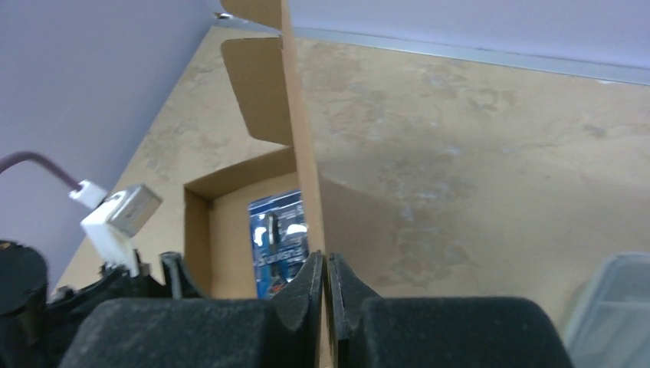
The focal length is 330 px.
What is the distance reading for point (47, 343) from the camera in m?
0.230

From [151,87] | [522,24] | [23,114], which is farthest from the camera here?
[151,87]

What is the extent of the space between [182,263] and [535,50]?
50.0 cm

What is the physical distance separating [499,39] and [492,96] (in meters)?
0.089

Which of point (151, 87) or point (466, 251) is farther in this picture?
point (151, 87)

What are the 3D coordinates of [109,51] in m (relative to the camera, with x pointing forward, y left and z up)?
(0.578, 0.390, 0.240)

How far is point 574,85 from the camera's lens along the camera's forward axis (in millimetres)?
410

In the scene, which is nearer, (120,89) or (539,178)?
(539,178)

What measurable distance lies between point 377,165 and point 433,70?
0.165m

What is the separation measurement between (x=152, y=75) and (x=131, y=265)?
50.8cm

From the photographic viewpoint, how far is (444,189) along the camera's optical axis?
0.421 metres

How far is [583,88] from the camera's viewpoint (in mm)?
405

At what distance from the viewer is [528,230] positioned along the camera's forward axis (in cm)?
37.4

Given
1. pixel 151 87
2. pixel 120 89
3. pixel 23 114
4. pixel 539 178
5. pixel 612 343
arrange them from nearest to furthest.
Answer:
pixel 612 343 < pixel 539 178 < pixel 23 114 < pixel 120 89 < pixel 151 87

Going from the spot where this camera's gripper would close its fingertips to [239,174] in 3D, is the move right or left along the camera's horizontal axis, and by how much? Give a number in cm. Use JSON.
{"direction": "left", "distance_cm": 13.4}

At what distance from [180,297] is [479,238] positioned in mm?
321

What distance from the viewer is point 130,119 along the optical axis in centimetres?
64.1

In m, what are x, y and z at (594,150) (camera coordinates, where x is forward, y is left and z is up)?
(0.379, -0.303, 0.044)

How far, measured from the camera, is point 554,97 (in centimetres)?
41.3

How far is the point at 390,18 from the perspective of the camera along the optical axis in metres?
0.514

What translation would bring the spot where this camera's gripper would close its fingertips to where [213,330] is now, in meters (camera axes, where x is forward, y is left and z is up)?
(-0.115, 0.010, 0.012)

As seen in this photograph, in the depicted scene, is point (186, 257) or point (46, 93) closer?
point (186, 257)

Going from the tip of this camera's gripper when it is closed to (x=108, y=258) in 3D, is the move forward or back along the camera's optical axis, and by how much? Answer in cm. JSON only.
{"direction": "forward", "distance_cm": 14.2}

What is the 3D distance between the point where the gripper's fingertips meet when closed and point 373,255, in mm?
287

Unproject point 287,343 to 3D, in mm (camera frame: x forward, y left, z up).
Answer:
(47, 6, -22)

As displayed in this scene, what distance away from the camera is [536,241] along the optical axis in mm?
367

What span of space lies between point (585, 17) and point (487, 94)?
12.7 cm
